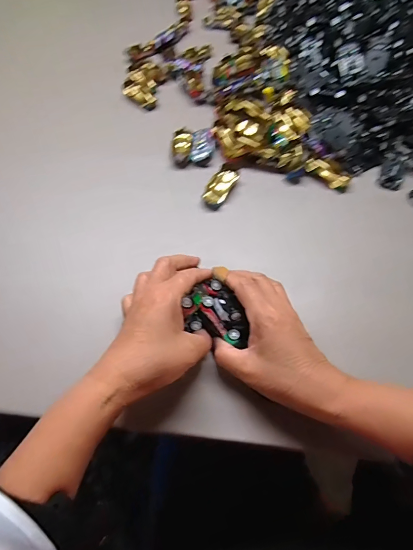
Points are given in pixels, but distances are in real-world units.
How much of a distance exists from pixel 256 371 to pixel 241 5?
29.44 inches

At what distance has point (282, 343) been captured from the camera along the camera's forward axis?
0.283 metres

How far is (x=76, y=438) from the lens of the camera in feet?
0.770

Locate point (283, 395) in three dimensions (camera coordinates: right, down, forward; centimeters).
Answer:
(6.1, 9.5, 27.8)

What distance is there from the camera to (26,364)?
657 millimetres

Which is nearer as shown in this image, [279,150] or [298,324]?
[298,324]

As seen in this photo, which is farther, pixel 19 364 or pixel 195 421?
pixel 19 364

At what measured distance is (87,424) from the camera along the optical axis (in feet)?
0.788

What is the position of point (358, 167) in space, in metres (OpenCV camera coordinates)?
(0.204, -0.144, 0.472)

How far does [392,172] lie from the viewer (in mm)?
456

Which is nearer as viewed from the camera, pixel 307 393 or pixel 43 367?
pixel 307 393

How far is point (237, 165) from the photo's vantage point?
0.464m

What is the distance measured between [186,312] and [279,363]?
89 mm

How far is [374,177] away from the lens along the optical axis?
0.467 meters

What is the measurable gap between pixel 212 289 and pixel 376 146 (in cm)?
31.3

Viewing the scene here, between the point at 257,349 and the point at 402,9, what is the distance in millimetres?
646

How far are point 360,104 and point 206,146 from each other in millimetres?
241

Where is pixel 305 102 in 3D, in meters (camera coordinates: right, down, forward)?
(0.150, -0.262, 0.534)

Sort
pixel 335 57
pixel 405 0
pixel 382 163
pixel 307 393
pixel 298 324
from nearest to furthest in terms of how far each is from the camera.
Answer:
pixel 307 393, pixel 298 324, pixel 382 163, pixel 335 57, pixel 405 0

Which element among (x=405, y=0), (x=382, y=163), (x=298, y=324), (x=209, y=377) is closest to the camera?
(x=298, y=324)

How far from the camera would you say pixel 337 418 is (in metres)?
0.261

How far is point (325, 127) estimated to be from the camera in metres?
0.485

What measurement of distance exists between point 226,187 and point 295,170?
0.096 meters
